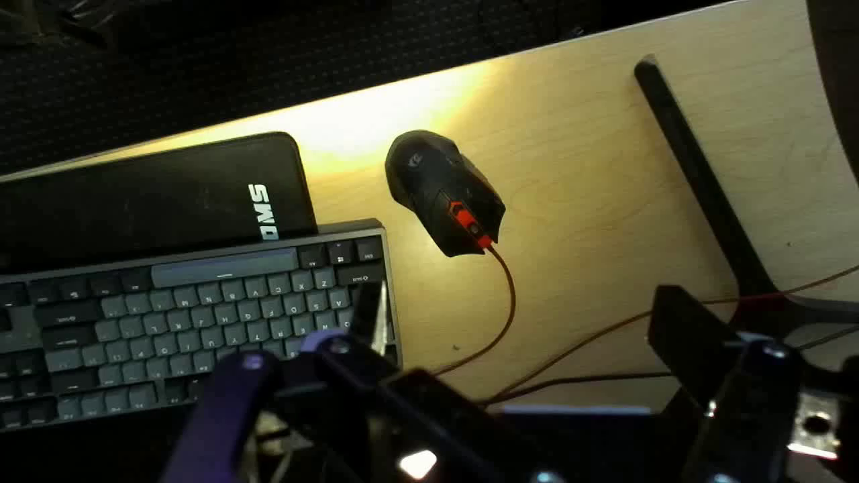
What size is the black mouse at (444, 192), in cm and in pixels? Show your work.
Real span: about 12.1 cm
Edges: (395, 139), (491, 243)
Span in the image = sqrt((491 - 395)^2 + (243 - 139)^2) = 142 px
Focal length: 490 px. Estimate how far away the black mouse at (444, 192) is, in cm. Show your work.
Distance = focal length * real span / span in the image = 490 * 12.1 / 142 = 41.8 cm
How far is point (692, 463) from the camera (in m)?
0.073
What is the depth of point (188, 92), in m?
1.106
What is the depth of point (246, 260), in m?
0.403
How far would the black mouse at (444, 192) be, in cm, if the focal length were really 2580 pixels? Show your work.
Distance = focal length * real span / span in the image = 2580 * 12.1 / 142 = 219.8 cm
